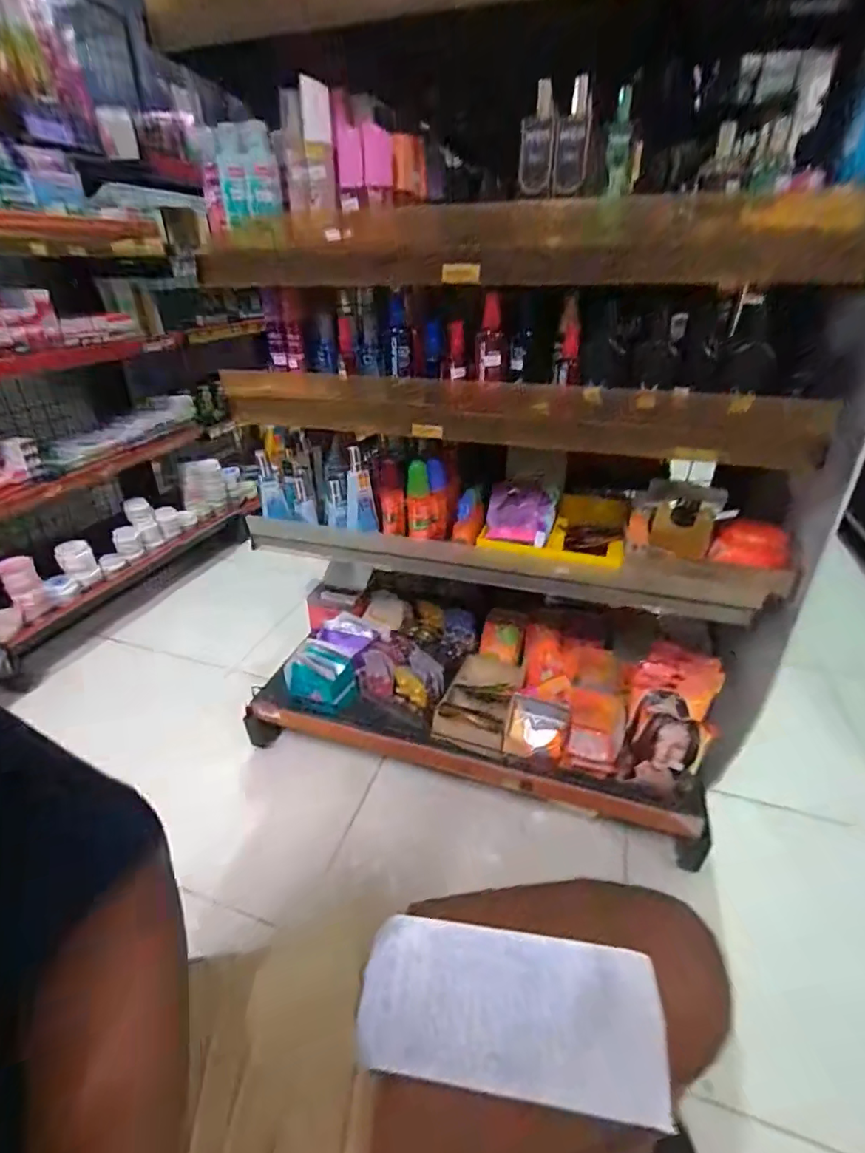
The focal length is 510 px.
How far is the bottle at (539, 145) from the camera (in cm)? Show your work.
Opposite edges: (542, 78), (532, 197)
Real size ~ 13.5 cm
Size in pixels = sqrt((542 - 532)**2 + (197 - 78)**2) = 119 px
Distance = focal length * real size / size in pixels = 510 * 13.5 / 119 = 57.9 cm
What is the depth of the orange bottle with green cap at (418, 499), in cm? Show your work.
Opposite edges: (417, 458), (421, 540)
Real size ~ 13.9 cm
Size in pixels = sqrt((421 - 417)**2 + (540 - 458)**2) = 82 px
Distance = focal length * real size / size in pixels = 510 * 13.9 / 82 = 86.5 cm
